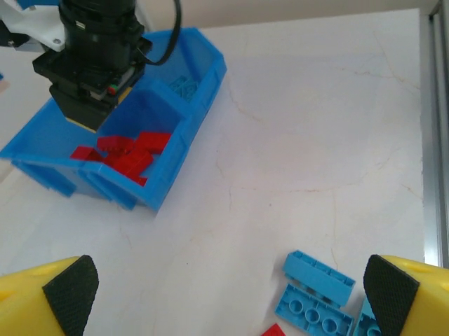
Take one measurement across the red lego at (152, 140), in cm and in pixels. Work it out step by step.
Physical span: about 3.6 cm
Endpoints: (151, 153), (153, 132)
Span in the image = sqrt((153 - 151)^2 + (153 - 132)^2) = 21 px
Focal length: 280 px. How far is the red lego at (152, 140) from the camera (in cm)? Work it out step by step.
Distance = focal length * physical span / span in the image = 280 * 3.6 / 21 = 48.0 cm
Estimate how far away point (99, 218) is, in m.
0.42
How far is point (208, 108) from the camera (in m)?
0.48
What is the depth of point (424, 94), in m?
0.40
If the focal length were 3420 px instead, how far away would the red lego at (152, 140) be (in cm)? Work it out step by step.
Distance = focal length * physical span / span in the image = 3420 * 3.6 / 21 = 586.3 cm
